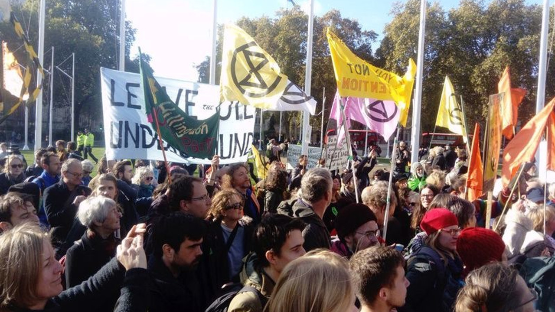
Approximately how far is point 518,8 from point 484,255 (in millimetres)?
33608

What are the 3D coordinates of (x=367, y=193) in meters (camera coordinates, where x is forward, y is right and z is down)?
(5.07, 0.92, 0.39)

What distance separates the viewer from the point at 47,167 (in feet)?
21.6

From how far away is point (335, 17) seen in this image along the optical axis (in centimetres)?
3766

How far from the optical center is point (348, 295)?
80.4 inches

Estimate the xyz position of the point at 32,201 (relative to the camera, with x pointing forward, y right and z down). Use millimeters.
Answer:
(4859, -2381, 441)

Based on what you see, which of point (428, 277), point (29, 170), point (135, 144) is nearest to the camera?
point (428, 277)

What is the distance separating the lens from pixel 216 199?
3922mm

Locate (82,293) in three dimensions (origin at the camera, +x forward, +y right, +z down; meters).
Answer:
(2.55, -1.00, 0.70)

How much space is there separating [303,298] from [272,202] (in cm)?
376

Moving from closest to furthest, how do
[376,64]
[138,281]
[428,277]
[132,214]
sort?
[138,281]
[428,277]
[132,214]
[376,64]

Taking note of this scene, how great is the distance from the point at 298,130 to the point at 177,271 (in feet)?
179

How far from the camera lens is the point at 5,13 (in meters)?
5.52

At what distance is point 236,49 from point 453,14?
28.0m

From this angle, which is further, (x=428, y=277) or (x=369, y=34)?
(x=369, y=34)

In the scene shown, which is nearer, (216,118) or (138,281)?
(138,281)

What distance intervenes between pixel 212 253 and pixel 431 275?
1.49 m

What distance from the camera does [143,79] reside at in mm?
5980

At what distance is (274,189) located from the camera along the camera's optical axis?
582 centimetres

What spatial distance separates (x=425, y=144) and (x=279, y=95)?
120ft

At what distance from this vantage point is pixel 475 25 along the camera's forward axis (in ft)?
104

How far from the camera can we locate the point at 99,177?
5145mm

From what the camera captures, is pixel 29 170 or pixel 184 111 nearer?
pixel 184 111
